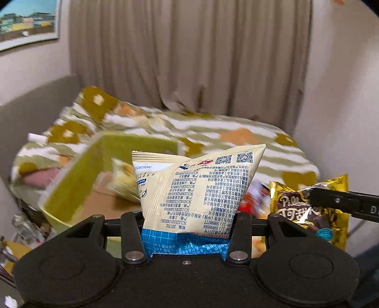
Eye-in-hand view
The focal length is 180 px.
What distance is the open box at (71,187) from the camera at in metres?
Roughly 0.35m.

What distance is pixel (150,69) from the camera at in metres?
Roughly 1.30m.

What distance is pixel (262,61) from the camera at in metres?
Roughly 1.16m.

What distance is pixel (296,131) from the camera at in metres?
Roughly 1.36m.

What distance is pixel (248,57) from the camera at in metres?
Roughly 1.18m.

What distance is pixel (175,203) from the camera at in metres?
Roughly 0.11m.

Estimate the camera's range to pixel (140,82). Use metres.
That's 1.40m.

